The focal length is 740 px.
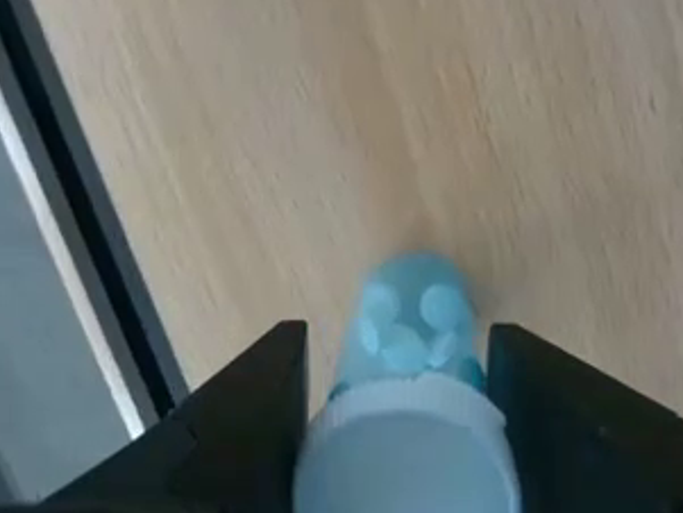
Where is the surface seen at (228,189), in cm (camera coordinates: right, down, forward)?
(-2.2, -1.3, 14.3)

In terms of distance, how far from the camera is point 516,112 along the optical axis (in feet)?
0.408

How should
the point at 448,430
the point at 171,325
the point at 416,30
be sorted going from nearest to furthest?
the point at 448,430 < the point at 416,30 < the point at 171,325

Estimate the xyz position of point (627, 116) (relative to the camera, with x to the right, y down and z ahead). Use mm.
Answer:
(47, -23, 120)

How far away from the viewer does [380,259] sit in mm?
140

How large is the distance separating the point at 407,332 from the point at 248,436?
0.168 feet

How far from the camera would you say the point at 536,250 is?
0.430ft

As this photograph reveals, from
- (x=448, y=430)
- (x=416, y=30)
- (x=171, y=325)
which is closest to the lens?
(x=448, y=430)

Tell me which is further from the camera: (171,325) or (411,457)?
(171,325)

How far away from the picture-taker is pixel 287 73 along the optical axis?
132 mm

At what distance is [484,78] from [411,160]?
0.019 m

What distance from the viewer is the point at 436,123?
12.8cm

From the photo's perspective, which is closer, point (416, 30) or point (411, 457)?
point (411, 457)

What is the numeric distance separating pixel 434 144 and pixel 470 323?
1.26 inches

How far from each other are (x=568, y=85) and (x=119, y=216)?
9.7 cm

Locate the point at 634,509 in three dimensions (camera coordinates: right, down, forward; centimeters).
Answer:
(2.6, 2.2, 6.6)

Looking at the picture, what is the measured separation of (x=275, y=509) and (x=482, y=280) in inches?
2.67

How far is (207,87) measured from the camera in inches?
5.38

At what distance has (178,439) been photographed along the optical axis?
69mm

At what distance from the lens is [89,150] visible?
158mm

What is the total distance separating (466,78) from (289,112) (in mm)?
33

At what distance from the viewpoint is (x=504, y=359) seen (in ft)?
0.316
